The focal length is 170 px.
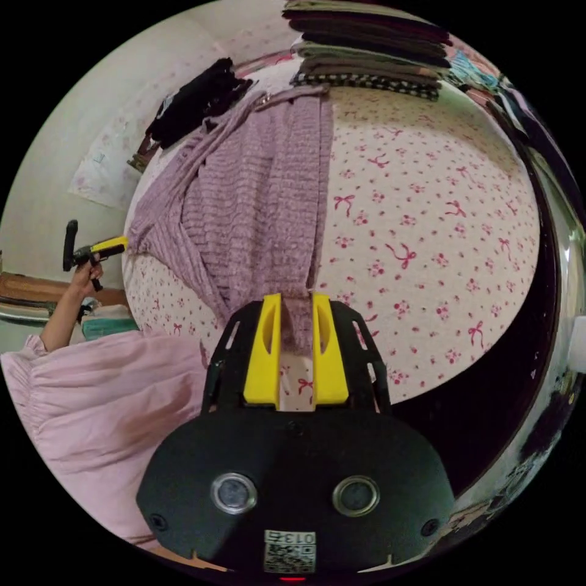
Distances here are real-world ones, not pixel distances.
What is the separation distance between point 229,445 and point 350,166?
10.84 inches

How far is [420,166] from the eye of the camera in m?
0.151

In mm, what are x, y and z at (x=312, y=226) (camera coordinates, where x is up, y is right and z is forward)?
(80, 20, 181)

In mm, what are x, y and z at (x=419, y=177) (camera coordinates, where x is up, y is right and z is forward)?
(153, 160, 151)

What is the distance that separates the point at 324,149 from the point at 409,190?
0.129 metres

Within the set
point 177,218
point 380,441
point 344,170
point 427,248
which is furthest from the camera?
point 177,218

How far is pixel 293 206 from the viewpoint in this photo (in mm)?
186

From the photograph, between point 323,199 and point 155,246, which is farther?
point 155,246

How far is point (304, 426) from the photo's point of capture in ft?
0.149

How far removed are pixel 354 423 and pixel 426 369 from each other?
0.514 feet

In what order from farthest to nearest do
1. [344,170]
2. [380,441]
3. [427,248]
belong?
1. [344,170]
2. [427,248]
3. [380,441]

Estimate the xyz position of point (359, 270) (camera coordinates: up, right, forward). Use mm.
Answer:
(29, 68, 170)

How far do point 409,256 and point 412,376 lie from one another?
0.419ft

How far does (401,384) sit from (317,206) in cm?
21.9

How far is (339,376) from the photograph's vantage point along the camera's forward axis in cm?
6.7

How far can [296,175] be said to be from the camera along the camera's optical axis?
0.186 meters

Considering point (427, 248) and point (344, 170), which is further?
point (344, 170)

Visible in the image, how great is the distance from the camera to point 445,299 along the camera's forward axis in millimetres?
139

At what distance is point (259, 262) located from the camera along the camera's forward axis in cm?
19.5

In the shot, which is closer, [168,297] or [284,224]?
[284,224]

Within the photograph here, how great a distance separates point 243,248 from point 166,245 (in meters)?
0.196

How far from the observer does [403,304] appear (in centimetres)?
15.4

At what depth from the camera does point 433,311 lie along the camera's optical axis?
143 millimetres
